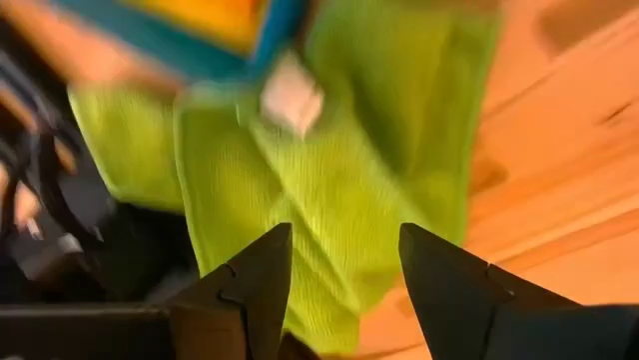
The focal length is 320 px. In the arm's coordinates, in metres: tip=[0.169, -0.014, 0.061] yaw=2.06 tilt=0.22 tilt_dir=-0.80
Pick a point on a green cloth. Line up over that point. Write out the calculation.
Green cloth: at (338, 171)
Spot straight below the gripper: (366, 179)
Error right in the image ~ -0.013 m
Error up in the image ~ 0.003 m
Image right, in the arm's axes = (cos(yaw), sin(yaw)) = (cos(2.06), sin(2.06)) = (-0.470, 0.883)
Image up, in the arm's axes = (-sin(yaw), cos(yaw)) = (-0.883, -0.470)
Move = error right * image right + error up * image up = -0.013 * (-0.470, 0.883) + 0.003 * (-0.883, -0.470) = (0.003, -0.013) m
Target = tip + move = (0.169, -0.014) + (0.003, -0.013) = (0.172, -0.027) m
Length of the move = sqrt(0.003**2 + (-0.013)**2) = 0.013 m
Lined up before the move (within 0.02 m)? 0.013 < 0.02, so yes
